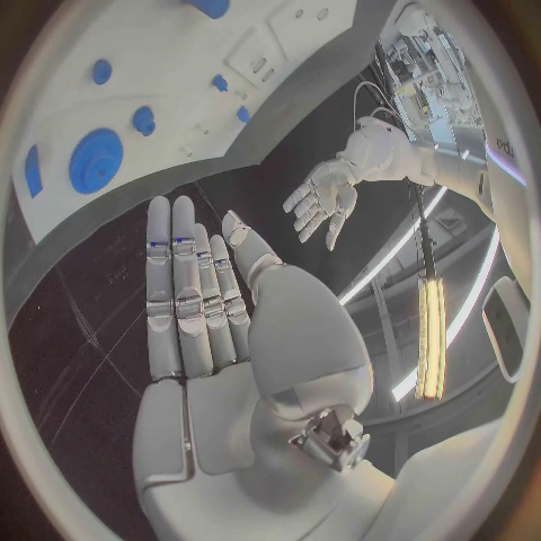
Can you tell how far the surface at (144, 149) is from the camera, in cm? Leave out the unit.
13
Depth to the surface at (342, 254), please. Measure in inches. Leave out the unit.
47
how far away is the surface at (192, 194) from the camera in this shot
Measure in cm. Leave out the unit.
69
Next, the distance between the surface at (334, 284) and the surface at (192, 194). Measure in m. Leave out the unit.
1.25
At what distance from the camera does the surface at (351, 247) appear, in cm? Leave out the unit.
117
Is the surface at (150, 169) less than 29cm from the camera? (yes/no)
Yes
